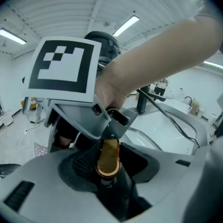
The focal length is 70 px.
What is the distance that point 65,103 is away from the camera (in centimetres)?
5.2

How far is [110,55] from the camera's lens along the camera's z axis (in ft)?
0.93

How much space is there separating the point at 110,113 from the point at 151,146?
6.83 inches

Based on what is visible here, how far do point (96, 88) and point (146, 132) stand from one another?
0.867 ft

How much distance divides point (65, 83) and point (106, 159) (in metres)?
0.09

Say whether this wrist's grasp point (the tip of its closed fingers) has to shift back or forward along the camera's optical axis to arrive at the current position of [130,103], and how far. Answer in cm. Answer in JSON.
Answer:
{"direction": "forward", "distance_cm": 261.9}

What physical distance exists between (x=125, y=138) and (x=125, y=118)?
114 millimetres

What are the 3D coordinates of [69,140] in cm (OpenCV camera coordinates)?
(-6.2, 4.4, 8.3)

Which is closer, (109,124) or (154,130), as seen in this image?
(109,124)

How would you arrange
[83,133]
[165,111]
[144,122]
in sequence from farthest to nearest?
[165,111] > [144,122] > [83,133]

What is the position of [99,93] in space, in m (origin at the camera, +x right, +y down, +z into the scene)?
(-0.016, -0.026, 0.090)

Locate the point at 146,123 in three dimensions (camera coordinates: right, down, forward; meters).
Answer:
(0.176, 0.060, 0.306)

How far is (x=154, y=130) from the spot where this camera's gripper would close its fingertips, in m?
0.25

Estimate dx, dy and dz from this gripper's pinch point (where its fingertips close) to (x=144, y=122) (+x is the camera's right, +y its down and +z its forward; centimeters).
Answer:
(16.2, 0.1, 20.4)

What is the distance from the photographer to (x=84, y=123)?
2.65 inches

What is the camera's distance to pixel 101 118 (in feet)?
0.25

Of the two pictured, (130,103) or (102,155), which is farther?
(130,103)

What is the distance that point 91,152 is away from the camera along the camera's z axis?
2.35 inches

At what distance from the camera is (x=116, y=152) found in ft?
0.24

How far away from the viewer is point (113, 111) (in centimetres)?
10.9

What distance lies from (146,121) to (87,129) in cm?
32.9

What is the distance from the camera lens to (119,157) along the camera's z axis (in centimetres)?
7.1

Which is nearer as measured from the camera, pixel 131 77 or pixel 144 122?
pixel 131 77

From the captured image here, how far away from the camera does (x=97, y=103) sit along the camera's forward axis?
0.07m

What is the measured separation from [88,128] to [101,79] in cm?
7.2

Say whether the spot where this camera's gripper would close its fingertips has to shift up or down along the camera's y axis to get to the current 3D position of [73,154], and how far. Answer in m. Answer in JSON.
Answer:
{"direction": "up", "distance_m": 0.019}

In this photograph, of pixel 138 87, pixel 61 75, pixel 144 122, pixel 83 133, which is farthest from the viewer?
pixel 144 122
